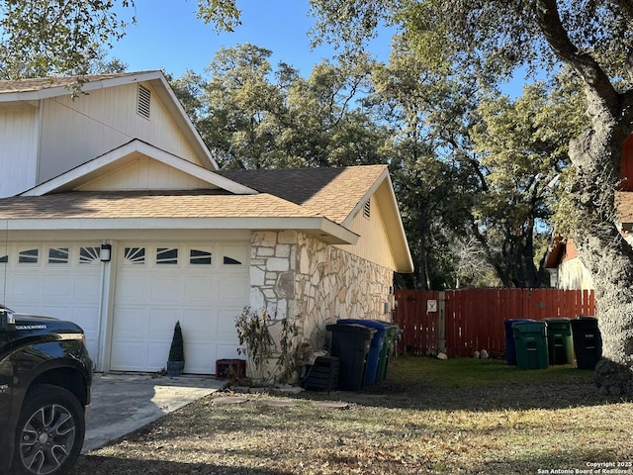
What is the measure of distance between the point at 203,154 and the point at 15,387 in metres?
16.1

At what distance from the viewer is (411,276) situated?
29.2 metres

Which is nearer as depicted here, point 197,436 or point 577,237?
point 197,436

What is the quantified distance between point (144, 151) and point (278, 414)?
6.13 meters

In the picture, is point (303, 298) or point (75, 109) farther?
point (75, 109)

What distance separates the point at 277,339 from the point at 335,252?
2901mm

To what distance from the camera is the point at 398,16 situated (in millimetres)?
11578

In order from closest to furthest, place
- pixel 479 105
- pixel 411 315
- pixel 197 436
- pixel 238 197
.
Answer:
1. pixel 197 436
2. pixel 238 197
3. pixel 411 315
4. pixel 479 105

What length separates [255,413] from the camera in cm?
743

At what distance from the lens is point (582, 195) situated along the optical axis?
9320 mm

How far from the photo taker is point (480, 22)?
459 inches

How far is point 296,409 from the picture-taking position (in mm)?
7777

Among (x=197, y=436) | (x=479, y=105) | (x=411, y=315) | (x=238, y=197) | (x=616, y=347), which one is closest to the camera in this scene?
(x=197, y=436)

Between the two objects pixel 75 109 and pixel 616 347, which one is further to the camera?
pixel 75 109

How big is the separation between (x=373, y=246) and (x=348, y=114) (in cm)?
1459

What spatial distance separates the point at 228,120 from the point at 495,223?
1345 cm

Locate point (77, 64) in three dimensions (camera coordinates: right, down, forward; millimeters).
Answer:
(-3565, -2576, 8852)

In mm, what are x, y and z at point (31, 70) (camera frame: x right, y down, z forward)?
(-4954, -2893, 10297)

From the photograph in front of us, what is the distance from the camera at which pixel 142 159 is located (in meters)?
11.8

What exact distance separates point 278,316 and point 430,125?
18.7 meters

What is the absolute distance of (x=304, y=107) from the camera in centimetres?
2683

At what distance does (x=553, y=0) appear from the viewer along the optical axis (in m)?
9.59

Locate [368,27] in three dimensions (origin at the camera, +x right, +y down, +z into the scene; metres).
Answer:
(1.04, -4.22, 11.92)
